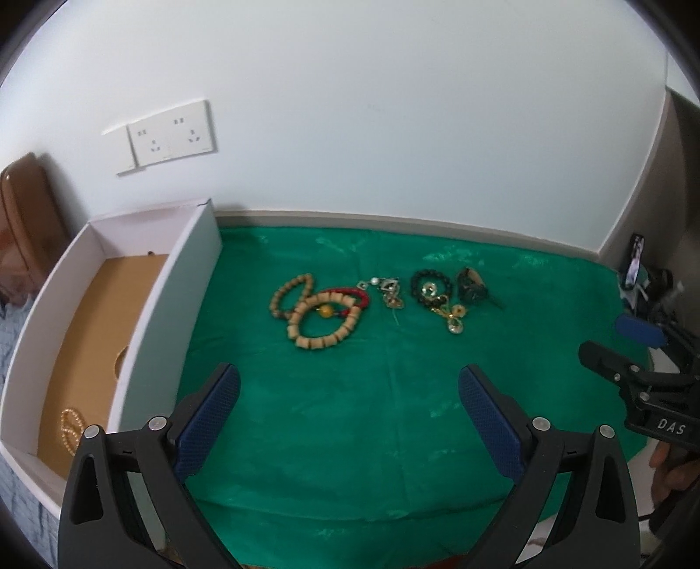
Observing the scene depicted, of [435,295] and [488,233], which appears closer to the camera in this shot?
[435,295]

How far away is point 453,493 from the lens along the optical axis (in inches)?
8.53

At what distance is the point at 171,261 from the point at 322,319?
0.694 feet

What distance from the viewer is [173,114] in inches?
11.17

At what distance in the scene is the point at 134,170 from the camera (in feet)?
1.136

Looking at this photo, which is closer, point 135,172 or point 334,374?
point 334,374

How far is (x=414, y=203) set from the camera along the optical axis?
43.1cm

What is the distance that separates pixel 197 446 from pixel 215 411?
17 millimetres

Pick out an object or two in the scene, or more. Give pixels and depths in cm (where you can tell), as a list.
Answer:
- silver pendant (388, 289): 38.5 cm
- wooden bead bracelet (327, 322)
- white box (193, 281): 33.3 cm
- socket plate (173, 136): 31.2 cm
- gold bead chain (71, 432)
- black bead bracelet (432, 285)

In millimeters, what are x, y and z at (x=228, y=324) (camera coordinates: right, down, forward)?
(-161, 49, 343)

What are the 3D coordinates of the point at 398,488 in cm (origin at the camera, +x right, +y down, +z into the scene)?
(5.5, 20.9, 22.5)

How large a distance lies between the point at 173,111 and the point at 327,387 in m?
0.452

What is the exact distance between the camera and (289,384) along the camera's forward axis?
0.977ft

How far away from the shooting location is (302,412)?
27.8 centimetres

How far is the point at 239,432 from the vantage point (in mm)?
254

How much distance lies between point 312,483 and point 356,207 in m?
0.402

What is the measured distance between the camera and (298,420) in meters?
0.271
